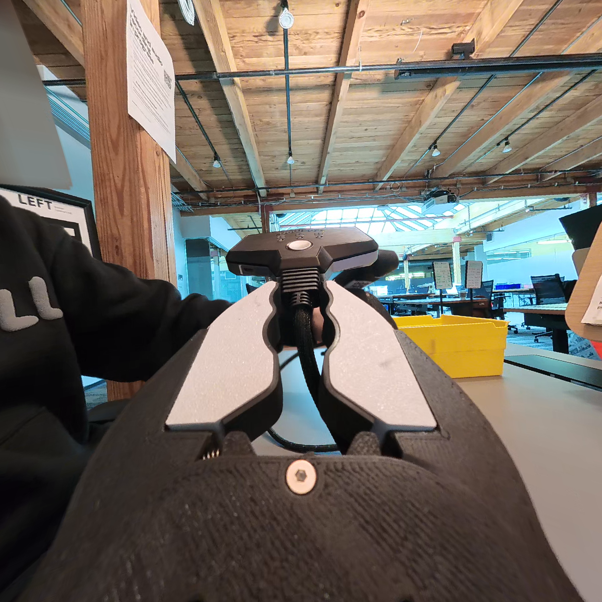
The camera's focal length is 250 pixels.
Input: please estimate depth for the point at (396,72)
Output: Maybe 98.1 in.
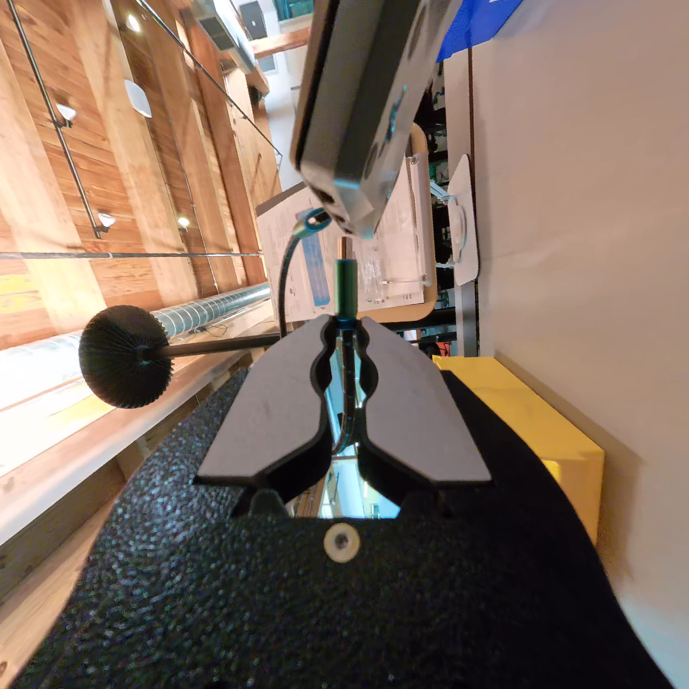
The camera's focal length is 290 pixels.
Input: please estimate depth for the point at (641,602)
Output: Maybe 9.6 in.
